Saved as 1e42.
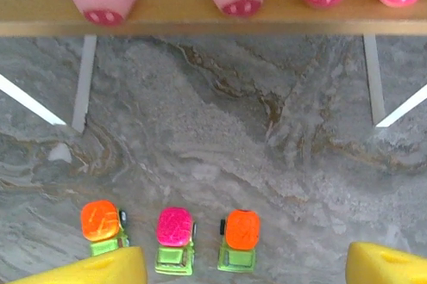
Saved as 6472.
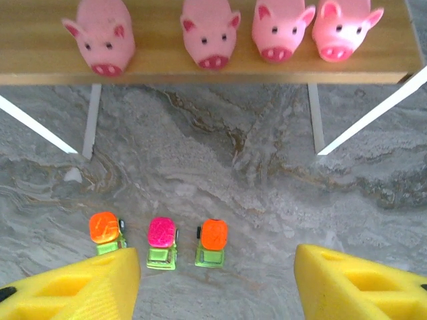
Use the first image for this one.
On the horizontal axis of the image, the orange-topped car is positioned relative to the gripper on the left.
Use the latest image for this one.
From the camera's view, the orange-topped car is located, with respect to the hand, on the left.
